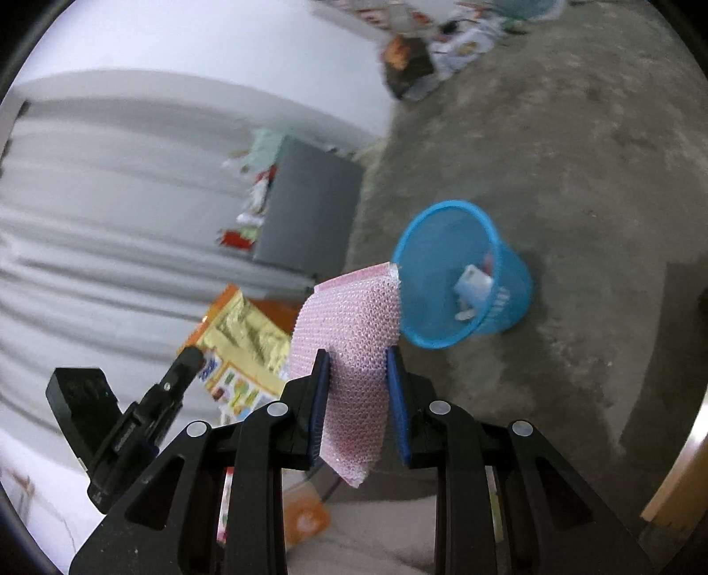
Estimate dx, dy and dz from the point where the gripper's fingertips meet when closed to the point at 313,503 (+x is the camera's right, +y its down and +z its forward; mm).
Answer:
(-54, 207, 109)

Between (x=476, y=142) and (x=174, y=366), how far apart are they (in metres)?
0.816

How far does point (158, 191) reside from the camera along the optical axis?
1009 millimetres

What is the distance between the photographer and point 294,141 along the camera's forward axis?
1.018 meters

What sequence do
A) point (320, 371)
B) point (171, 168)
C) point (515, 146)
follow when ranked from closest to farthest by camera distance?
1. point (320, 371)
2. point (515, 146)
3. point (171, 168)

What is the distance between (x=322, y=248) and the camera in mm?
1155

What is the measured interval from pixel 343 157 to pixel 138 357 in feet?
4.753

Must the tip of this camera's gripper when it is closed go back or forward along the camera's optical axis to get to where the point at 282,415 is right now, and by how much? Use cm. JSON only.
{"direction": "back", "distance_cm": 5.5}

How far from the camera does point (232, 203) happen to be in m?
1.228

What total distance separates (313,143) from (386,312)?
128.6cm

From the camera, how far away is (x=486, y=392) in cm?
51.9

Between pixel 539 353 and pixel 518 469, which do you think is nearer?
pixel 518 469

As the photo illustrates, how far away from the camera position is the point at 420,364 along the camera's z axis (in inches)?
27.87

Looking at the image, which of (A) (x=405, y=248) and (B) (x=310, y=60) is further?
(B) (x=310, y=60)

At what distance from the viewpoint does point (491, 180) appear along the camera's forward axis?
23.16 inches

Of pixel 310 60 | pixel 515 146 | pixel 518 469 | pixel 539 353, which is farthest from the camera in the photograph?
pixel 310 60

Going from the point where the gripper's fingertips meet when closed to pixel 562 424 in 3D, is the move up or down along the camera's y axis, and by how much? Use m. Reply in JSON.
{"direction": "down", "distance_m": 0.213}

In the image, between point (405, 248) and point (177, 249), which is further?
point (177, 249)

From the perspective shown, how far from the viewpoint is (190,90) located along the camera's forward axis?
2.611 ft

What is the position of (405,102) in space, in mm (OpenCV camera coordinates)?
(201, -826, 996)

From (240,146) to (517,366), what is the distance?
4.101ft

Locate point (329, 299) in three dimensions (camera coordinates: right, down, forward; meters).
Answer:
(-0.016, 0.005, 0.145)

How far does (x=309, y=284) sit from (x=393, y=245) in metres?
0.655

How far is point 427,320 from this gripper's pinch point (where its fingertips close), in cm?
40.8

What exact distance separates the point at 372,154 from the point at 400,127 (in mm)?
207

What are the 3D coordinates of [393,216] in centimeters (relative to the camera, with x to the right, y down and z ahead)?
(11.6, -25.5, 93.7)

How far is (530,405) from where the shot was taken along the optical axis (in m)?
0.424
